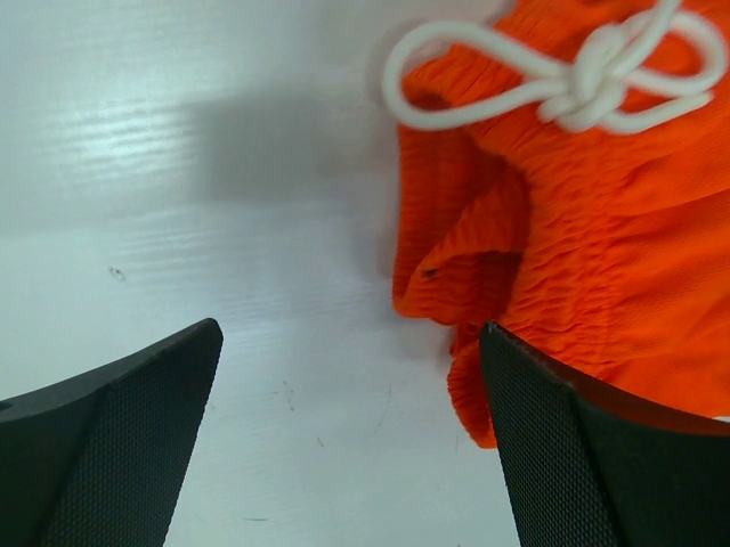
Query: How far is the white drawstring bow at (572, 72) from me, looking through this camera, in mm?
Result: 137 millimetres
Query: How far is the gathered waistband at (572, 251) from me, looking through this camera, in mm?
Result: 163 millimetres
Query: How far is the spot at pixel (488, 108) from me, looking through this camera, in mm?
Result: 146 millimetres
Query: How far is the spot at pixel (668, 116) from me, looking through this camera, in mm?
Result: 146 millimetres
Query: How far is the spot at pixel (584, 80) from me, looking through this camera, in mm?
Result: 133 millimetres
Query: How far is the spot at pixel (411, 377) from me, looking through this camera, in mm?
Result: 242 millimetres
